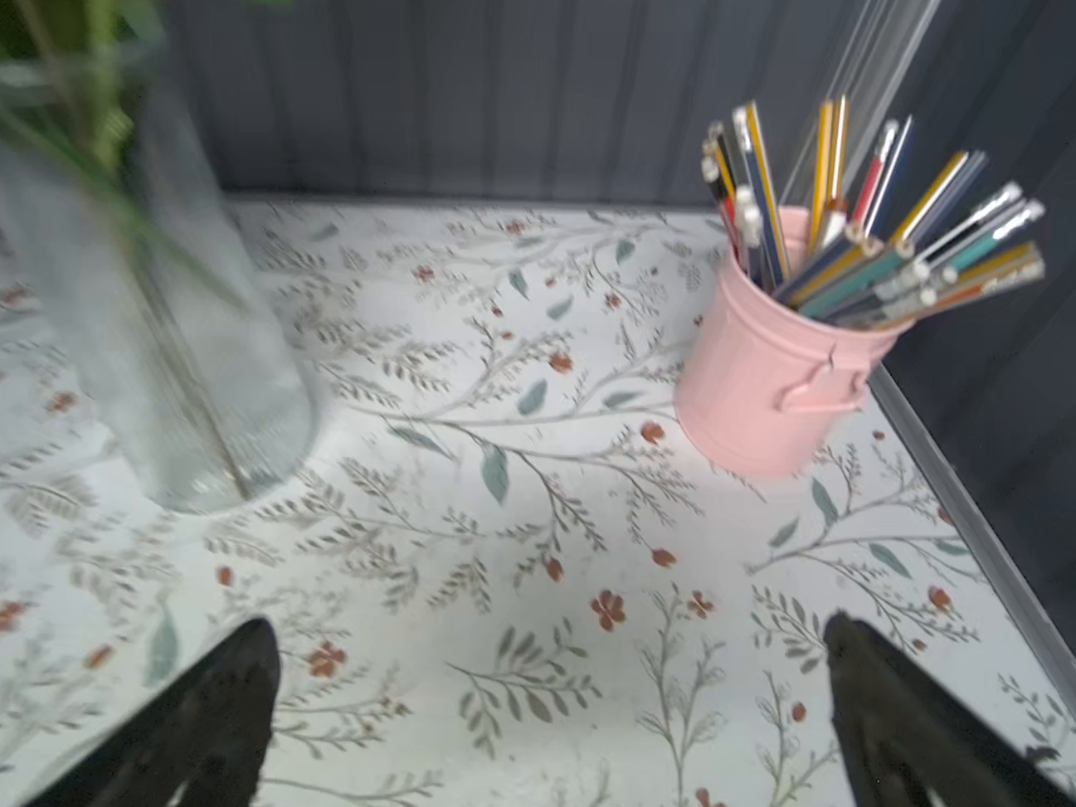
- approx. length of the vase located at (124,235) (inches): 7.6
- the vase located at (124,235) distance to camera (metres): 0.197
